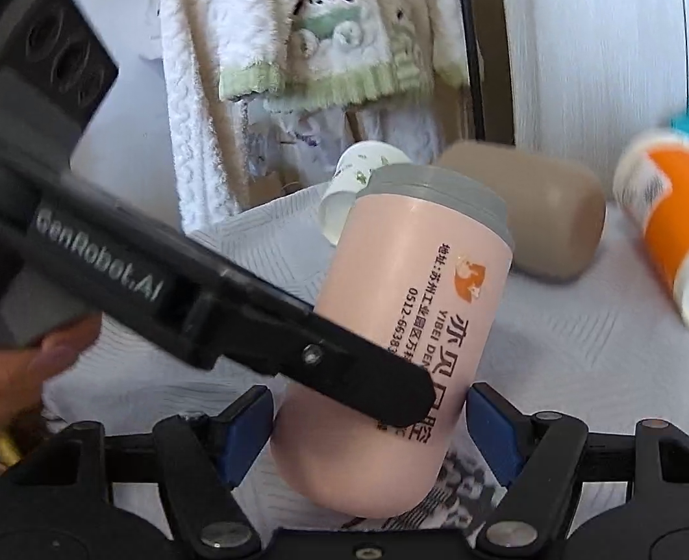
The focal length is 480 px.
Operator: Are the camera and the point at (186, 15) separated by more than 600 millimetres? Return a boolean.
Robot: true
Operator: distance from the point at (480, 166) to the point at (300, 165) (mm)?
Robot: 1230 millimetres
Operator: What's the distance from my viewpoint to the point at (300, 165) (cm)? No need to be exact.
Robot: 148 centimetres
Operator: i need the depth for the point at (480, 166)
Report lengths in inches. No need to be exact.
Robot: 12 inches
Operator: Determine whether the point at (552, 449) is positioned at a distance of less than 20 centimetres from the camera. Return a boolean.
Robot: true
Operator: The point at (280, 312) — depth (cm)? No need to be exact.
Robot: 11 centimetres
